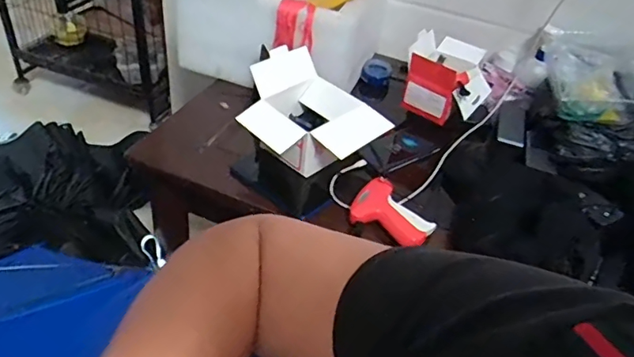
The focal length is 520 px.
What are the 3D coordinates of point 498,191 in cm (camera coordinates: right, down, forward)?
(27.1, 1.9, 76.7)

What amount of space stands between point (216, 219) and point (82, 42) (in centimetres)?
110.5

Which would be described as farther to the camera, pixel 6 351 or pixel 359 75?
pixel 359 75

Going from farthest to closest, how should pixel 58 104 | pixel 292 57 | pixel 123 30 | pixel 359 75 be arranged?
1. pixel 58 104
2. pixel 123 30
3. pixel 359 75
4. pixel 292 57

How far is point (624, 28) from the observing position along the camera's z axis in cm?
110.4

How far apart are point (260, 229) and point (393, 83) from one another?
2.719 feet

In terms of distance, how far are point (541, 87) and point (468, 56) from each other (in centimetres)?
15.3

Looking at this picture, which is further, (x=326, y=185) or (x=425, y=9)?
(x=425, y=9)

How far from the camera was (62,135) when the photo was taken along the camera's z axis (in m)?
1.379

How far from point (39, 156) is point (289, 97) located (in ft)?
2.172

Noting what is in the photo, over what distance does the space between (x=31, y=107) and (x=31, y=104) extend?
0.49 inches

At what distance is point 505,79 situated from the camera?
102.6cm

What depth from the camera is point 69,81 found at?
1.840m

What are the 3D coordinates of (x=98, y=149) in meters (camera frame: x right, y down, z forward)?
(-0.644, -0.087, 1.543)

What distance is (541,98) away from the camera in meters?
0.956

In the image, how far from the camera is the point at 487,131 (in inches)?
38.43

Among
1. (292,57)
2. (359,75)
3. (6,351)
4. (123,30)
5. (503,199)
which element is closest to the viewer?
(6,351)

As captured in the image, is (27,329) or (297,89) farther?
(297,89)

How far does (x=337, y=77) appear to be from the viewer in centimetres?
97.4

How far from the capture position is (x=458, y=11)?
1106mm

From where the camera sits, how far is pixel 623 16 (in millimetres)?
1070

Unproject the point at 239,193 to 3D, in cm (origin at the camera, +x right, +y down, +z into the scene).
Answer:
(-11.9, 2.3, 80.7)
